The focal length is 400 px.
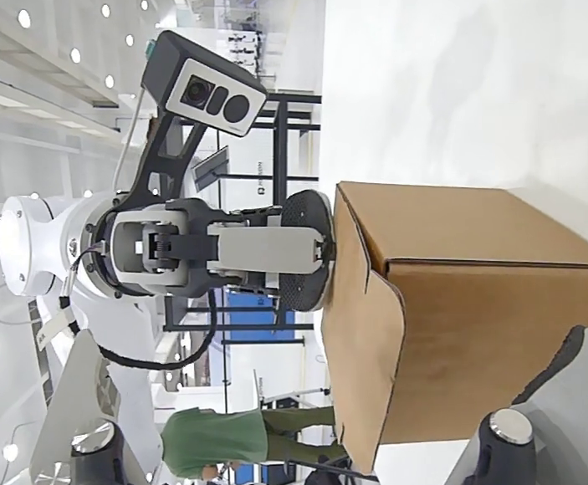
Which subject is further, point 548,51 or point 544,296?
point 548,51

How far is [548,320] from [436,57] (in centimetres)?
20.5

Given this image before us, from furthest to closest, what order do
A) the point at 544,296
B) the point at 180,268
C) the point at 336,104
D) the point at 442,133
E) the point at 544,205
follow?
the point at 336,104, the point at 442,133, the point at 180,268, the point at 544,205, the point at 544,296

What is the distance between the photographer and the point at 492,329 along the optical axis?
12.0 centimetres

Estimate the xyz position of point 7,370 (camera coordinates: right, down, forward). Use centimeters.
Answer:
(-299.1, 130.8, 404.1)

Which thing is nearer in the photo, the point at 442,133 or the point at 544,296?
the point at 544,296

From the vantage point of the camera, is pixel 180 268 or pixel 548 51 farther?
pixel 180 268

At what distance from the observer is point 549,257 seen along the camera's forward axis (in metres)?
0.122

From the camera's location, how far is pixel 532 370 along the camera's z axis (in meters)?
0.124

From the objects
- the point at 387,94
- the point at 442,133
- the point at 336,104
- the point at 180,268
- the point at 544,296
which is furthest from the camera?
the point at 336,104

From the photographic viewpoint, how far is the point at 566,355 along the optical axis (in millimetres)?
85

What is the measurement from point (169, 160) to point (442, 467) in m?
0.266

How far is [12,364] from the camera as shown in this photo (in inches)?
161.70

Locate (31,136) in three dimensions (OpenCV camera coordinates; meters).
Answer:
(-2.891, -1.136, 4.602)

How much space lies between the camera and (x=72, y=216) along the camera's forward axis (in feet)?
0.889

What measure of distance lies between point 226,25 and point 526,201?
517.4 cm

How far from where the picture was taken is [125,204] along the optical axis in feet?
0.879

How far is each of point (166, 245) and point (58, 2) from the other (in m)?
5.772

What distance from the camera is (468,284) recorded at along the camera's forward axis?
0.375ft

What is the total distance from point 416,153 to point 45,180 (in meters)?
5.372

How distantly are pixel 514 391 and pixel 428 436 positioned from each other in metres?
0.036

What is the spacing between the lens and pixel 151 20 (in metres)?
5.209

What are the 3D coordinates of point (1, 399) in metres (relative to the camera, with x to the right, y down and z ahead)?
(-3.014, 1.581, 3.928)
